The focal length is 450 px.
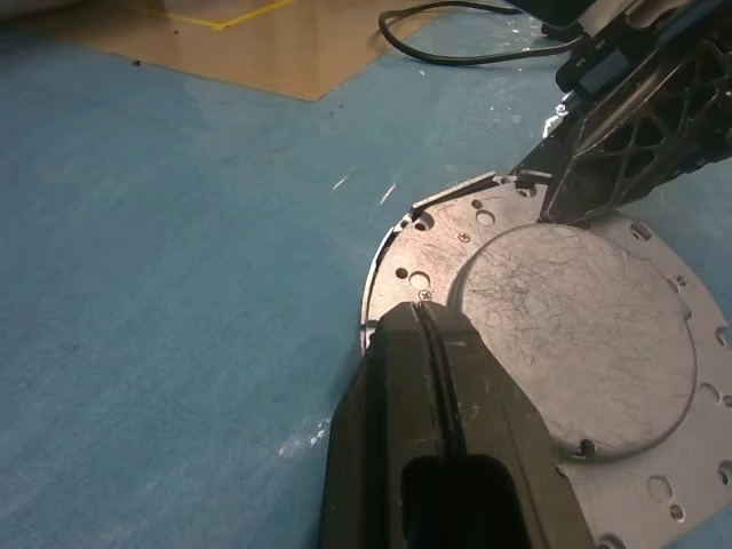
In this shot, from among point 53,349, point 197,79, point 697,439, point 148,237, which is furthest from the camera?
point 197,79

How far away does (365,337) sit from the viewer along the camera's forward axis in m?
0.114

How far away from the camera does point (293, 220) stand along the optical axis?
204 mm

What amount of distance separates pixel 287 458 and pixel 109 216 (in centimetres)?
14.4

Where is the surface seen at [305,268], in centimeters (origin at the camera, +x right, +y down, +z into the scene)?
(-2.5, -0.5, 18.1)

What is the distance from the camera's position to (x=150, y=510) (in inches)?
4.41

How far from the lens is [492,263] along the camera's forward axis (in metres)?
0.113

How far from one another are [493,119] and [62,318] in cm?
25.9

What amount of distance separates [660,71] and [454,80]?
0.233 meters

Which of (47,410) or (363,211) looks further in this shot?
(363,211)

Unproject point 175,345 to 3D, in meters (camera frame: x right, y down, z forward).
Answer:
(-0.065, 0.022, 0.150)

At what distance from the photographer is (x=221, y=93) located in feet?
0.998

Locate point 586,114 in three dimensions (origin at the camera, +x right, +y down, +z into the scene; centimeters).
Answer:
(6.3, -4.8, 13.0)

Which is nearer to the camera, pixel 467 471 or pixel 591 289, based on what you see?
pixel 467 471

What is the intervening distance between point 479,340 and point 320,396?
2.89 inches

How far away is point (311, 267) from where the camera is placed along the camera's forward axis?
18.1 centimetres

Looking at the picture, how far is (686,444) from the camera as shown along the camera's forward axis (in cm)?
9.5

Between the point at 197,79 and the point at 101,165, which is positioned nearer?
the point at 101,165

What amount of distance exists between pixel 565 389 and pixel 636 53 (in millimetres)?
111

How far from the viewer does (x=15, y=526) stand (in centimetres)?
10.9

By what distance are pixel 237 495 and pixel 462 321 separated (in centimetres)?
7.6

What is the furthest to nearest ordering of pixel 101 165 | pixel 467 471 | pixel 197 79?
pixel 197 79 → pixel 101 165 → pixel 467 471

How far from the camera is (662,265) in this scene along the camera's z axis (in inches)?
4.66
